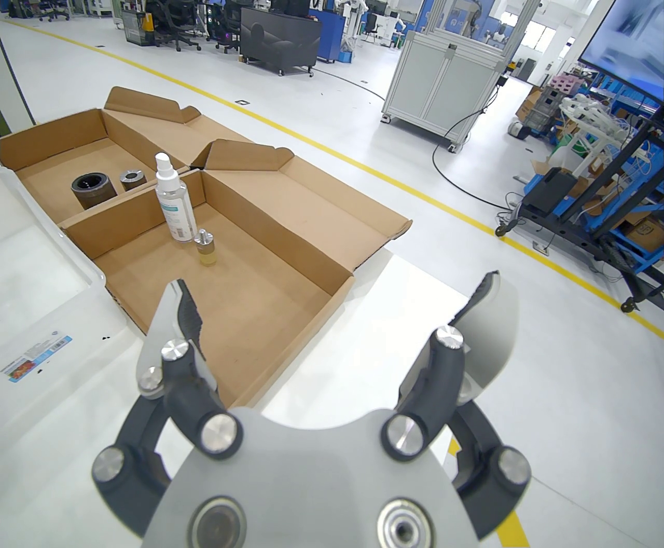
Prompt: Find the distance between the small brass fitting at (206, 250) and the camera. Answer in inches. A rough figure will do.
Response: That's 14 in.

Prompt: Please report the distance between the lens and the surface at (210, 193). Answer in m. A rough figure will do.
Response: Roughly 0.45 m from the viewpoint.

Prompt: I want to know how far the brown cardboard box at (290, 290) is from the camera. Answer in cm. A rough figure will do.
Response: The brown cardboard box at (290, 290) sits about 39 cm away.

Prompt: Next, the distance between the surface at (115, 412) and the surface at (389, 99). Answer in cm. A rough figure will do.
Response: approx 329 cm

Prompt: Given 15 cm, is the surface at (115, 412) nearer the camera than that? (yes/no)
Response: no

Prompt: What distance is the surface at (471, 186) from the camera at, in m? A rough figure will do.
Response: About 2.17 m.

